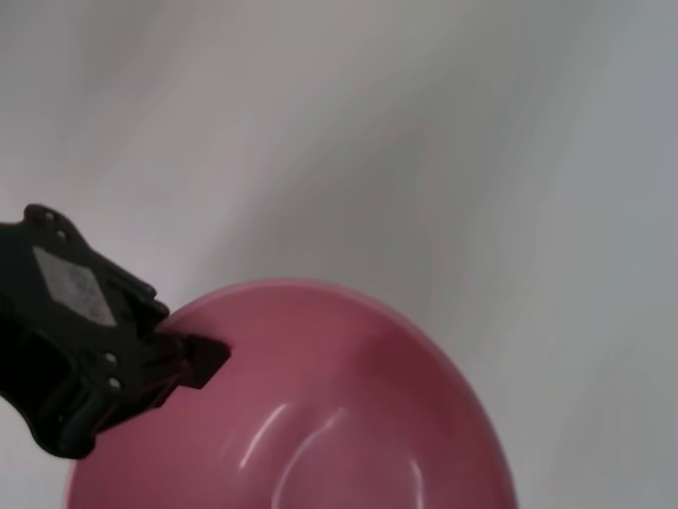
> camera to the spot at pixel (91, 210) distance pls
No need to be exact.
approx. 0.41 meters
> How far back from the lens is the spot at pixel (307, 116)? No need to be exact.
approx. 0.39 meters
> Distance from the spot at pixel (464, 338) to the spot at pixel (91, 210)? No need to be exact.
approx. 0.24 meters
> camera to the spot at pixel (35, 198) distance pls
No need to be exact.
approx. 0.42 meters
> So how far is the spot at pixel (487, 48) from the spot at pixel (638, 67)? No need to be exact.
approx. 0.08 meters
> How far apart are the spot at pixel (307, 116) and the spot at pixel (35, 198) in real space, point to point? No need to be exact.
approx. 0.18 meters
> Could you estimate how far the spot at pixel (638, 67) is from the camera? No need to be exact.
approx. 0.35 meters
